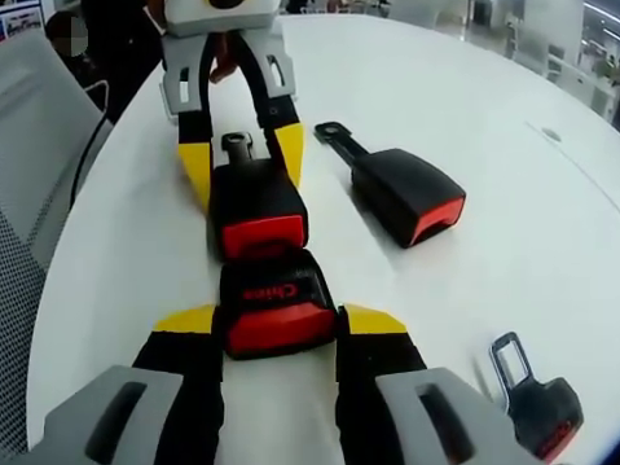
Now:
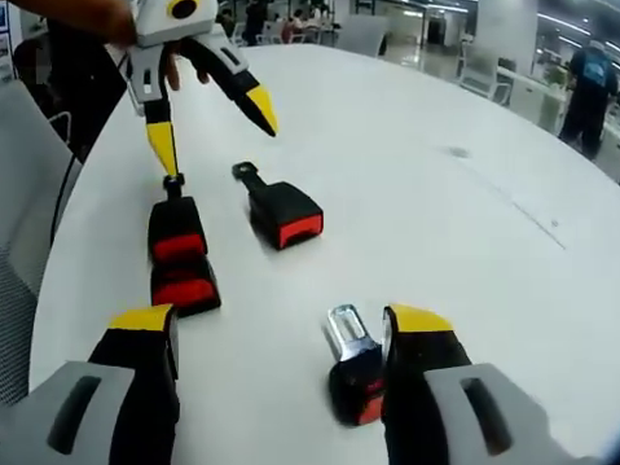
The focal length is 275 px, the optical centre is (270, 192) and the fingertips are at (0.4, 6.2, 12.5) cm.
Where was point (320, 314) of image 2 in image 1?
[468, 344]
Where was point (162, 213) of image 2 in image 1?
[228, 181]
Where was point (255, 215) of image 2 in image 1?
[364, 194]
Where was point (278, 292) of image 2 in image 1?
[410, 306]
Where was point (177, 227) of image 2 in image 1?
[260, 203]
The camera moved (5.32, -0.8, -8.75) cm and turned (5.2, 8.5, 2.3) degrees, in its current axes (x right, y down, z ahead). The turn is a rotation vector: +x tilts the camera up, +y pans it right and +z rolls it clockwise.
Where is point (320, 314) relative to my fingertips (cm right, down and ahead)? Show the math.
Match in image 1: (468, 344)
Lens distortion: too large to triangulate
Depth by eye: about 19.1 cm
Right of the camera: about 3.8 cm
Down from the camera: about 9.2 cm
Offset = (right, down, depth) - fingertips = (3.8, 9.2, 19.1) - (0.4, 6.2, 12.5) = (3.4, 3.0, 6.6) cm
Between the fingers? no
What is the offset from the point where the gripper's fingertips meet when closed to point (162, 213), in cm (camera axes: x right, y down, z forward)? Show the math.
Match in image 1: (228, 181)
Lens distortion: too large to triangulate
Depth by eye: about 24.9 cm
Right of the camera: about -10.3 cm
Down from the camera: about 2.0 cm
Offset = (right, down, depth) - fingertips = (-10.3, 2.0, 24.9) - (0.4, 6.2, 12.5) = (-10.7, -4.2, 12.4) cm
Between the fingers? no
